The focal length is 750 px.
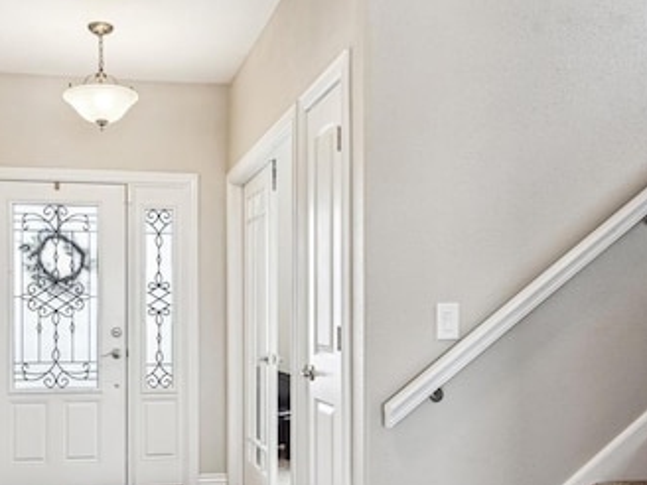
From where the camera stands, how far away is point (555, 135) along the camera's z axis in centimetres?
277

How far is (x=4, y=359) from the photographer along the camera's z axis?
457cm

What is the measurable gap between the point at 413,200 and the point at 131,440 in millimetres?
3037

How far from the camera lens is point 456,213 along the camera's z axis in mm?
2659

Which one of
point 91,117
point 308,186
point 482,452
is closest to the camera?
point 482,452

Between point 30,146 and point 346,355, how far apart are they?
3.01 m

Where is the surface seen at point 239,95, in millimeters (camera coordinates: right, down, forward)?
(-540, -927, 4791)

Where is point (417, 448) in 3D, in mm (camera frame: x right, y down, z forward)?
(309, 695, 2560)

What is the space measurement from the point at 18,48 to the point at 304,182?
2.16 meters

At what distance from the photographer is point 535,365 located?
8.79ft

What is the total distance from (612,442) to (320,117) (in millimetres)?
1628

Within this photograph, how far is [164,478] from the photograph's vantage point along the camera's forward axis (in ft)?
15.9

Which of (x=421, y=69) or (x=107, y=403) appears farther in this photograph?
(x=107, y=403)

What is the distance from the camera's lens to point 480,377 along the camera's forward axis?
2625 mm

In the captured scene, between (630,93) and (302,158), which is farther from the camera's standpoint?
(302,158)

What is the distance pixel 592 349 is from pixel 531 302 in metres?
0.34

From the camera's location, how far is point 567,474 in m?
2.68

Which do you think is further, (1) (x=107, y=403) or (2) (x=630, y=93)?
(1) (x=107, y=403)

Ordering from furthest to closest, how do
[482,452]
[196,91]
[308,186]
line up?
1. [196,91]
2. [308,186]
3. [482,452]

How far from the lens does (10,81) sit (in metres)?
4.74

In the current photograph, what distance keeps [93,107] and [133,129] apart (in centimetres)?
91

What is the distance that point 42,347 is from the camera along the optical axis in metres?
4.66

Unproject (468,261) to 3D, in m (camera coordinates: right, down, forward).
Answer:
(0.48, 0.07, 2.66)
